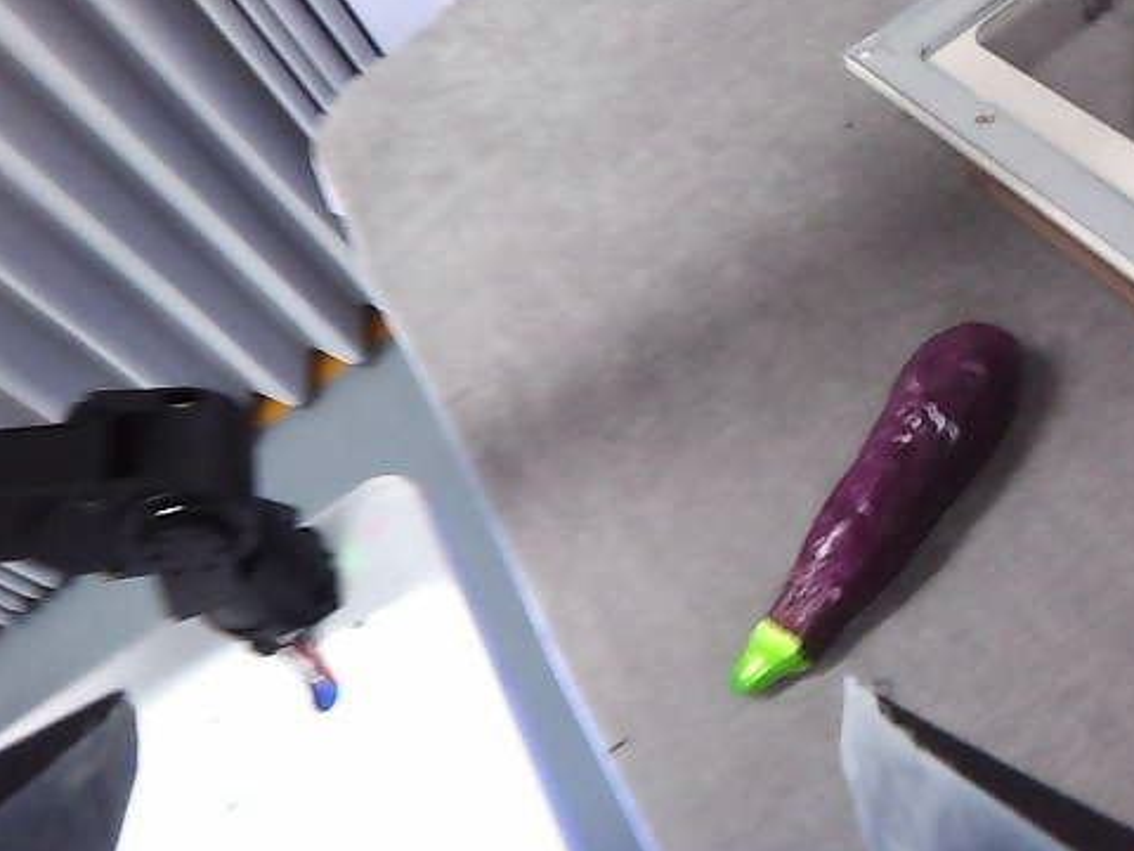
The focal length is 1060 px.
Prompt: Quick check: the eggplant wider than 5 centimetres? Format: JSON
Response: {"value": false}

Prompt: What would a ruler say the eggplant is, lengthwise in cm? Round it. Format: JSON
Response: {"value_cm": 15}

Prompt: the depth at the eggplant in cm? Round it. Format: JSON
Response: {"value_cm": 40}

